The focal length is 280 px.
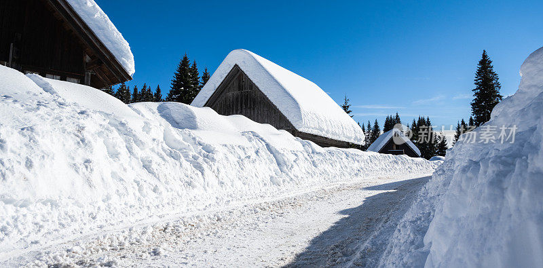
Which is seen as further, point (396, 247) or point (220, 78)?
point (220, 78)

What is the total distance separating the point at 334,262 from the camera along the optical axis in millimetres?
3268

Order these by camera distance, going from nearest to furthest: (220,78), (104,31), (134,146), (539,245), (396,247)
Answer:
1. (539,245)
2. (396,247)
3. (134,146)
4. (104,31)
5. (220,78)

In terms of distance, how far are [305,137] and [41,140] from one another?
15.5 meters

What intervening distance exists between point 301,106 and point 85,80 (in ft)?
37.3

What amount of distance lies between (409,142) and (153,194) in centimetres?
3749

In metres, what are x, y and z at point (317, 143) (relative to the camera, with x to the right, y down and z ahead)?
(3.43, 0.70, 20.91)

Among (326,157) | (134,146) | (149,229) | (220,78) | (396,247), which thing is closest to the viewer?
(396,247)

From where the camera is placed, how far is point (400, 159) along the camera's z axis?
21.5 m

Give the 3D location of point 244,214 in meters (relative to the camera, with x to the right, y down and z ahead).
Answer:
(-0.52, 1.51, 5.34)

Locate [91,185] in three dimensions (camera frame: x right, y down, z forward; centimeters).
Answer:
(-298, 86, 470)

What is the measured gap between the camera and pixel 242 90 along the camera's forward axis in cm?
2022

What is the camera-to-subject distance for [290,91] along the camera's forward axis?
61.1 feet

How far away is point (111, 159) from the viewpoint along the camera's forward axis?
5.49 m

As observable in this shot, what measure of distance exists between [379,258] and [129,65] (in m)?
10.2

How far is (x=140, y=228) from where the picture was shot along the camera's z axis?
13.6 feet

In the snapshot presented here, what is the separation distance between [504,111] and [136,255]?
4519 mm

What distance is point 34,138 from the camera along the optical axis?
4.54m

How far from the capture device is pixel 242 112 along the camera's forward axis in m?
20.3

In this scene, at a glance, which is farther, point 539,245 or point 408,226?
point 408,226

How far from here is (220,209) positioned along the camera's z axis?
18.1 feet

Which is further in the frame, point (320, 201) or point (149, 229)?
point (320, 201)

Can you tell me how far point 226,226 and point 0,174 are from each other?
318cm
